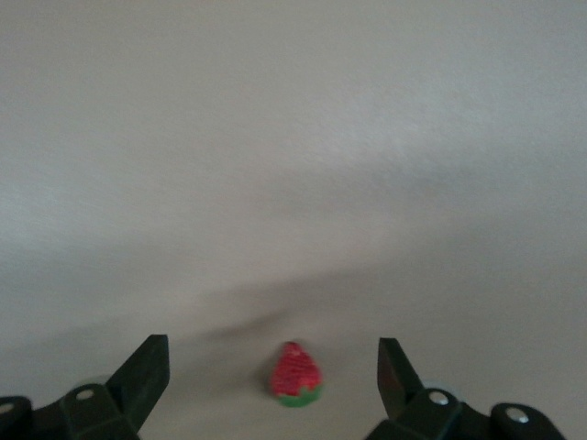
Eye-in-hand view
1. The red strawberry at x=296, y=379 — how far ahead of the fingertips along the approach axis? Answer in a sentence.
Measured along the approach axis, the fingertips are short of the red strawberry at x=296, y=379 by 4.5 cm.
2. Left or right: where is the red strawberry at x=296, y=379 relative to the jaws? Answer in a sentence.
To grasp the red strawberry at x=296, y=379, the jaws have to slide right.
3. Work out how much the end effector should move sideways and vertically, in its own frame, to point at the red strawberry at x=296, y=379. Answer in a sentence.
To line the gripper up with the red strawberry at x=296, y=379 in its own frame, it should move 1.0 cm right and 3.5 cm down.
